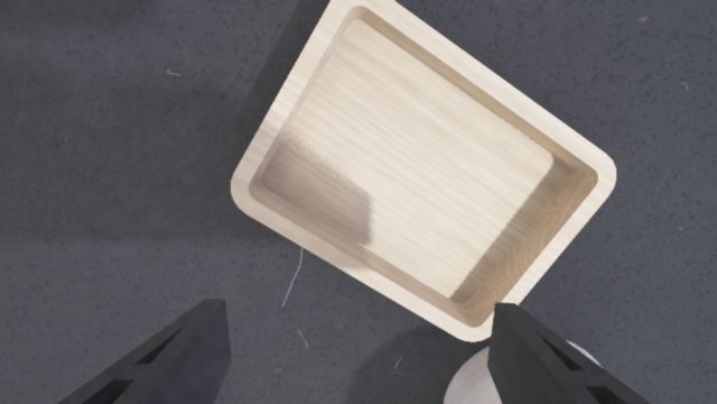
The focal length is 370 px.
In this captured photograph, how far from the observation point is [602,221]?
14.8 centimetres

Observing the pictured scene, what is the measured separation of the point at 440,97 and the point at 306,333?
113mm

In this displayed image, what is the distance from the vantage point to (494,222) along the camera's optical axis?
0.475ft

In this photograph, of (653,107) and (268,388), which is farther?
(268,388)

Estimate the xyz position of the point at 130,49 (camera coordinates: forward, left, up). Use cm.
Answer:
(13.1, 8.2, 5.4)

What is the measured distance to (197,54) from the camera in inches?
5.19

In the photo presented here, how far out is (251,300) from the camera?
156 millimetres

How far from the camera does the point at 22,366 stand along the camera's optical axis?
0.164 metres

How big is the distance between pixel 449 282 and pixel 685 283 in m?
0.101

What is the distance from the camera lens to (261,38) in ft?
0.428

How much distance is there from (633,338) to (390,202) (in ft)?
0.414

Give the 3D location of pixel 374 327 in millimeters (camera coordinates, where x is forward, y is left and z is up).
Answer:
(160, -7, -55)

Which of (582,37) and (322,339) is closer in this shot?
(582,37)

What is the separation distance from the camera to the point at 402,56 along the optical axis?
129 mm

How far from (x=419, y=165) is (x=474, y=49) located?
45 mm

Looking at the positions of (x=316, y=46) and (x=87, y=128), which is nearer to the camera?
(x=316, y=46)

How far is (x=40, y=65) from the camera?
132mm

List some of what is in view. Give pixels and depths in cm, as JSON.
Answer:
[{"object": "tray", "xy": [418, 168], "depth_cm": 13.9}]
